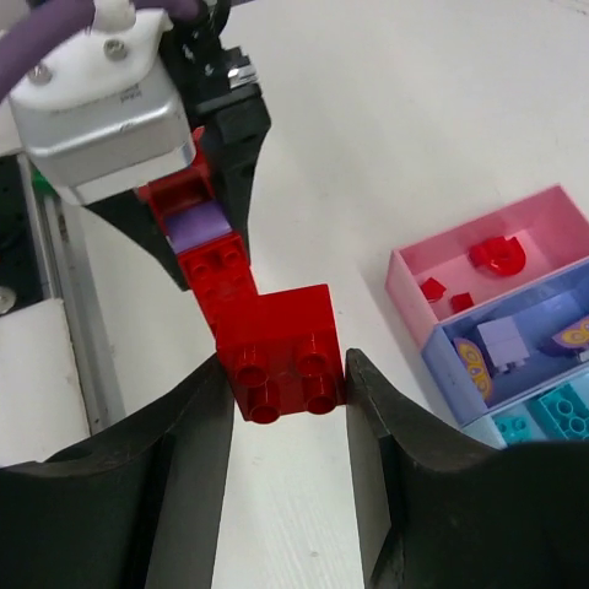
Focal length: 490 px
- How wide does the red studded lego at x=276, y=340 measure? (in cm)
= 3.2
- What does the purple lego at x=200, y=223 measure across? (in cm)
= 3.0
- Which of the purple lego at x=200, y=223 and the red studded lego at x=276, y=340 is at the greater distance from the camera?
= purple lego
